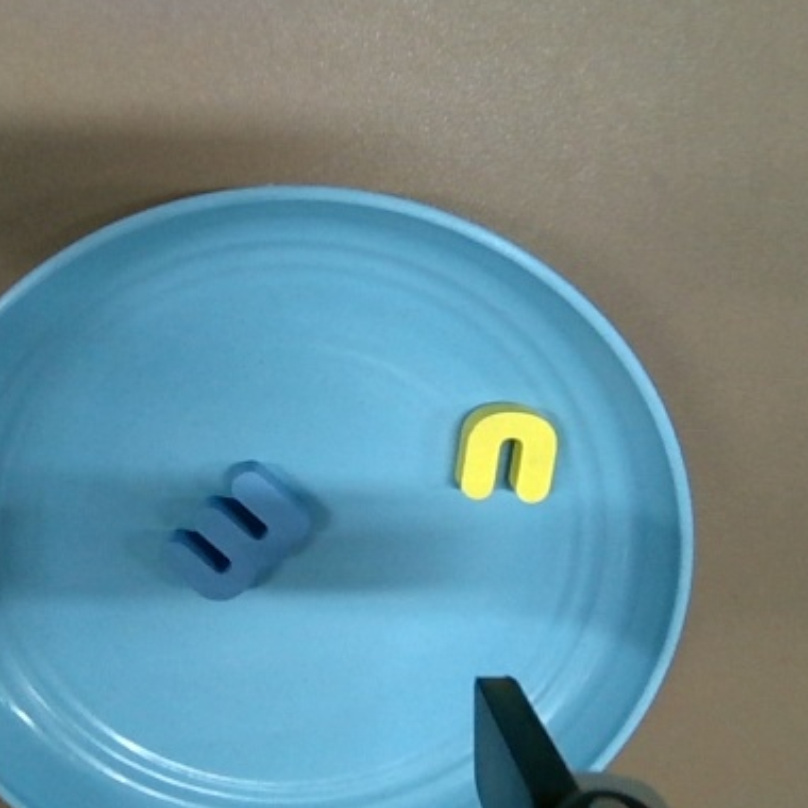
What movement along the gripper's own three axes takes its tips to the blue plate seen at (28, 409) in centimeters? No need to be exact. Left by 5 centimeters, up by 5 centimeters, forward by 5 centimeters
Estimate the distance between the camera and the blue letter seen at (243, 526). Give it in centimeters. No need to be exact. Approx. 21 centimeters
